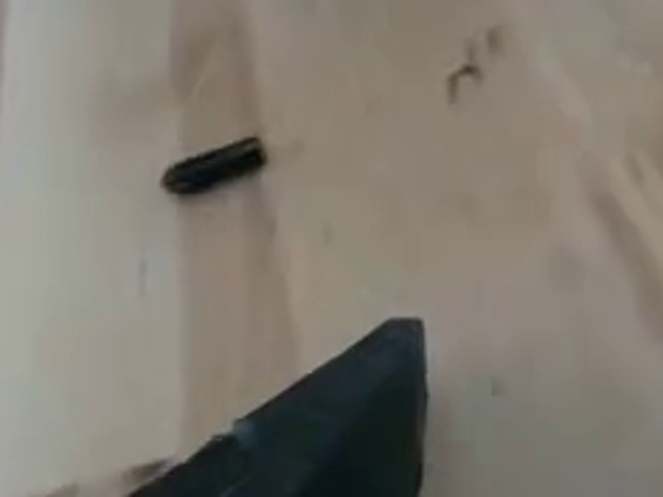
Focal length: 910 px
sensor-to-point (493, 372) distance - 4.3 inches
point (96, 141) depth value - 5.7 inches
point (155, 197) or point (358, 349) nearer camera - point (358, 349)
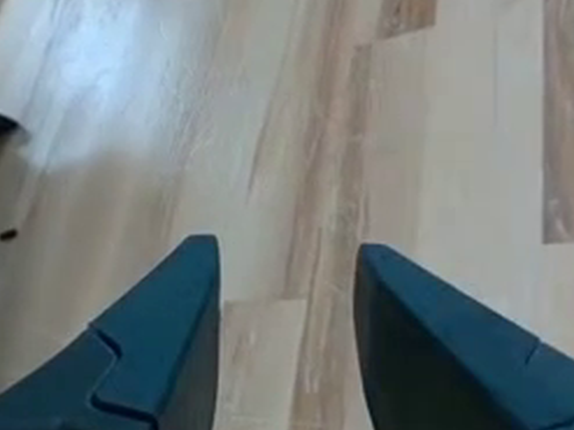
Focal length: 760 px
sensor-to-point (440, 224) distance - 11.3 inches
point (449, 152) depth value - 11.7 inches
point (22, 359) or point (166, 363) nearer camera - point (166, 363)
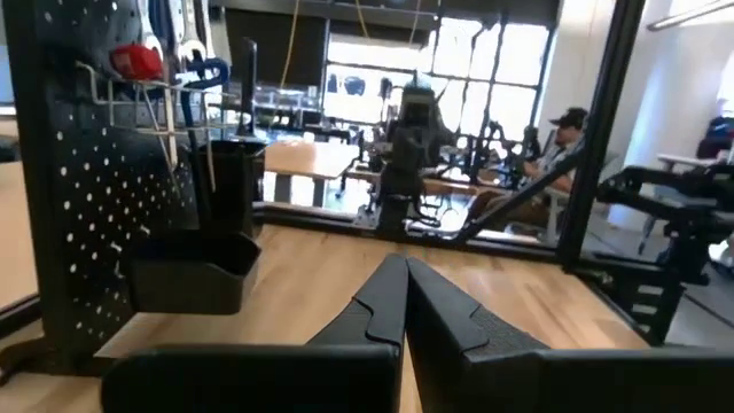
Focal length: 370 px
sensor-to-point (579, 79) distance - 130.1 inches
point (213, 396) depth value - 1.4 inches
point (548, 33) or point (429, 93) nearer camera - point (429, 93)
